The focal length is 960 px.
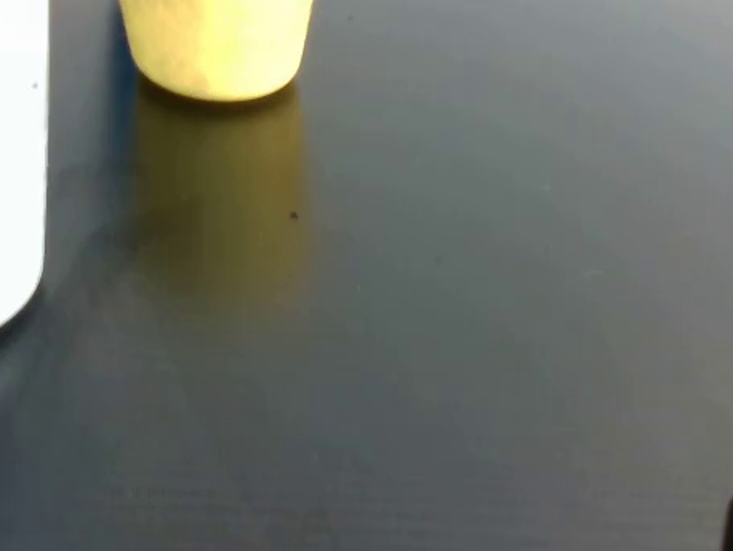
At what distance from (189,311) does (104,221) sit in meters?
0.043

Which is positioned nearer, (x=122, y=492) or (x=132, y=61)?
(x=122, y=492)

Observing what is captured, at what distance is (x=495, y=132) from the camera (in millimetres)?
341

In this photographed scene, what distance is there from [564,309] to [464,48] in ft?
0.506

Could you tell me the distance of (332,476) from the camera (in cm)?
22.0

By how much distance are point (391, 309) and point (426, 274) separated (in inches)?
0.75

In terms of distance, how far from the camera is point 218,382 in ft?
0.775

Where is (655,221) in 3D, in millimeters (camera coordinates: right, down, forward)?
(94, -17, 312)

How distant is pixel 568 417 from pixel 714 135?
168 millimetres

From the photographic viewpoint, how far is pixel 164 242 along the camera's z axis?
0.271 m

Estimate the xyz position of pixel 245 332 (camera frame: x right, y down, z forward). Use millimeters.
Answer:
(-31, 15, 249)

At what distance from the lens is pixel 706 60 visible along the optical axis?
16.13 inches

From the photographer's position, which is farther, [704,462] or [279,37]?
[279,37]

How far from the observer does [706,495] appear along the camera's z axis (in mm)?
233

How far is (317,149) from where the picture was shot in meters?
0.317

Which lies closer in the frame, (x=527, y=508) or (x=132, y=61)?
(x=527, y=508)

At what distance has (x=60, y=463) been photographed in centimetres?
21.5

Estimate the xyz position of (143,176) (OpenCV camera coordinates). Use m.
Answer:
(-0.067, -0.029, 0.293)

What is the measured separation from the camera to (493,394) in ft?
0.802

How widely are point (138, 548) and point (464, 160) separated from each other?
173 millimetres

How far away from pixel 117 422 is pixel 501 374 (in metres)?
0.096
